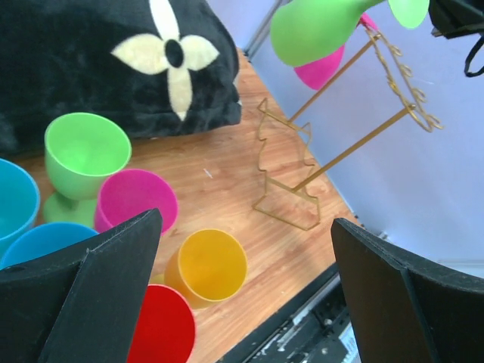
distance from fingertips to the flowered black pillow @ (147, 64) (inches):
12.7
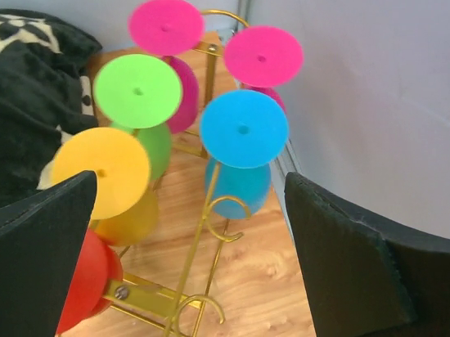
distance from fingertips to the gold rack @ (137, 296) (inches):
4.8
